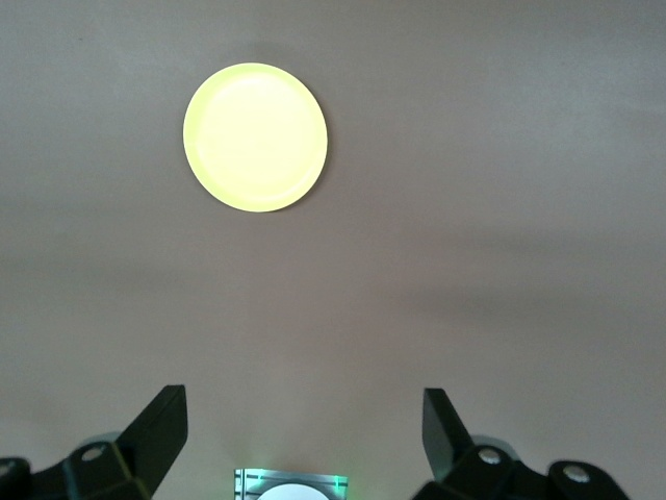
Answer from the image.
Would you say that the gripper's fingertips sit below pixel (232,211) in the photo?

Yes.

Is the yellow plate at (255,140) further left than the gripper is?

Yes

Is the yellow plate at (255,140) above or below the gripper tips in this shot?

In the shot, the yellow plate at (255,140) is above the gripper tips.

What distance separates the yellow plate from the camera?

Somewhere near 52.8 cm.

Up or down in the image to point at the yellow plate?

The gripper should go up.

